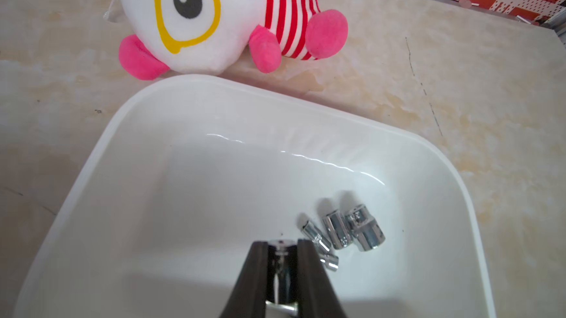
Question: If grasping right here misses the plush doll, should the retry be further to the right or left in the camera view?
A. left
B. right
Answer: A.

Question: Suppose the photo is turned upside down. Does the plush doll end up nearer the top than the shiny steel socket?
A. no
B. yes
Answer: A.

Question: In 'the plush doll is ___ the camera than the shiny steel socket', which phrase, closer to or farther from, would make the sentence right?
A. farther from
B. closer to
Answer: A.

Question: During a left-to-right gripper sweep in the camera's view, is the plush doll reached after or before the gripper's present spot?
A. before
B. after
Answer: A.

